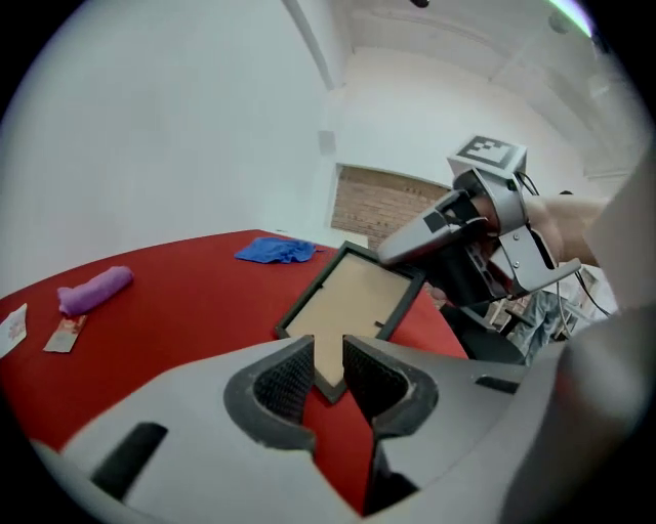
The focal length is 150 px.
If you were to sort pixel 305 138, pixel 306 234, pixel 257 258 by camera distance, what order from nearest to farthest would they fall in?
pixel 257 258 → pixel 306 234 → pixel 305 138

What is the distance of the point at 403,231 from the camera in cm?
14.0

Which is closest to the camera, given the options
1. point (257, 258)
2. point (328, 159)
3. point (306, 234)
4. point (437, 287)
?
point (437, 287)

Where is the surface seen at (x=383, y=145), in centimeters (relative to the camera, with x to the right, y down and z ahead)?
(52.7, -111.6, 124.6)

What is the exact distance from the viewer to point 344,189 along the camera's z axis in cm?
160.5

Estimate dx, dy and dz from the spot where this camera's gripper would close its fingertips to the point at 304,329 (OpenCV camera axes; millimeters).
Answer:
(-36, 24, 58)

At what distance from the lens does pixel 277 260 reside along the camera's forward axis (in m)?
0.423

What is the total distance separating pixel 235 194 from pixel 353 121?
1.438 metres

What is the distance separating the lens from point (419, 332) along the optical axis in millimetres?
236

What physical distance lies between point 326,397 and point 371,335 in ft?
0.243

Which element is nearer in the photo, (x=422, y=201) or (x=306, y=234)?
(x=306, y=234)

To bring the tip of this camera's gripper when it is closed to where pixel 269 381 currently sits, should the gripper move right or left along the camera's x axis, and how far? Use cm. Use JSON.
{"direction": "left", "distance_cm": 3.5}

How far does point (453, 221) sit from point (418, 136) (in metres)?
1.737

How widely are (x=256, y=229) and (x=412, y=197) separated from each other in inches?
59.57

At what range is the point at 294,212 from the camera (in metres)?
1.173

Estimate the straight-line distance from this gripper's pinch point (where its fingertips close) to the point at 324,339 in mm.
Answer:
51

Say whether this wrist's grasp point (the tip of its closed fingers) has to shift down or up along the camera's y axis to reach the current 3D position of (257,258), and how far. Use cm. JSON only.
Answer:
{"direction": "up", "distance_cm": 6.1}

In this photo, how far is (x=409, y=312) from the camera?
0.962 ft

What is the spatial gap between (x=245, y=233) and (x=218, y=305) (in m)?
0.539

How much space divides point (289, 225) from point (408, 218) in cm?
121.8

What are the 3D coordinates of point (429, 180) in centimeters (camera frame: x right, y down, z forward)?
(97.4, -78.1, 124.4)

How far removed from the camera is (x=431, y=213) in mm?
121

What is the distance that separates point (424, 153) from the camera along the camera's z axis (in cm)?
117.0

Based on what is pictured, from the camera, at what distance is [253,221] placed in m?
0.764

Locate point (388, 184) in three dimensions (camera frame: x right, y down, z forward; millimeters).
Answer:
(629, -807, 1474)

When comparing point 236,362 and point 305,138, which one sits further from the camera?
point 305,138

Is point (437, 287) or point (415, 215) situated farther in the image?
point (415, 215)
